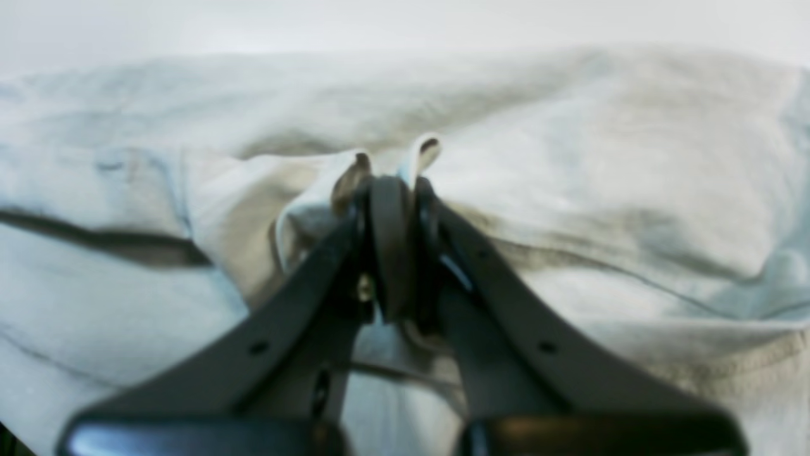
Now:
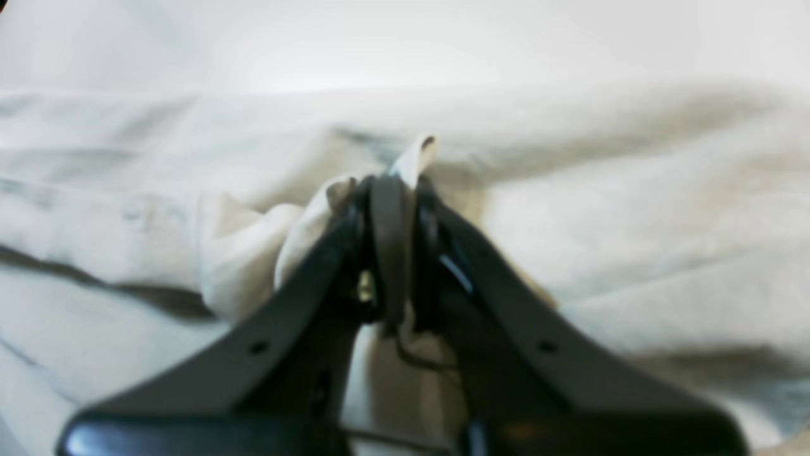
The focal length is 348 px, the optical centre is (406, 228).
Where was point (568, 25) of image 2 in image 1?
out of view
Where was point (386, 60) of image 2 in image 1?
out of view
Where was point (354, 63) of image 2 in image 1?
out of view
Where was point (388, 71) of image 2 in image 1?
out of view
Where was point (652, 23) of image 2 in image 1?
out of view
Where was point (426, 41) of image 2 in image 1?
out of view
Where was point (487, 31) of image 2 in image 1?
out of view
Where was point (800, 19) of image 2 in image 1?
out of view
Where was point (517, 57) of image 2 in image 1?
out of view
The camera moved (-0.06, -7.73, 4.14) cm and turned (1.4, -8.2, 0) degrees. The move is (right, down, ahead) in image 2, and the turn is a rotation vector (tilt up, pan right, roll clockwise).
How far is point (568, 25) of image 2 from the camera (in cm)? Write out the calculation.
Match in image 1: out of view, so can't triangulate
Estimated depth: about 12.2 cm
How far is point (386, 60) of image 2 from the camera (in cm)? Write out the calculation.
Match in image 1: out of view, so can't triangulate
Estimated depth: about 14.4 cm
